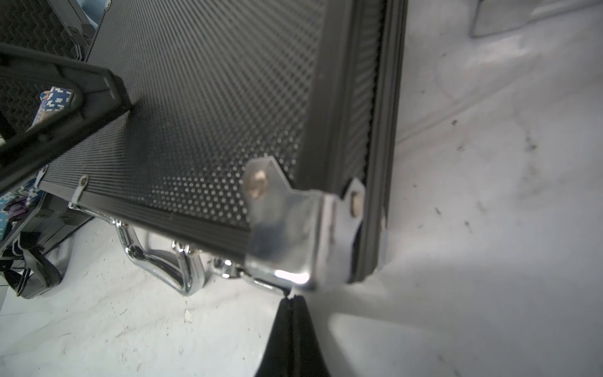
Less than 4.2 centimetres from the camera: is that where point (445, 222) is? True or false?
False.

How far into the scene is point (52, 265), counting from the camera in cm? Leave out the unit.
27.2

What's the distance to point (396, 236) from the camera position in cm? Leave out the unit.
8.6

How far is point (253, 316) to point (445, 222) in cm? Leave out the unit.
9.9

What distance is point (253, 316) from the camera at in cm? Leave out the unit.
11.2

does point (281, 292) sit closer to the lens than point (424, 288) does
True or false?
False.

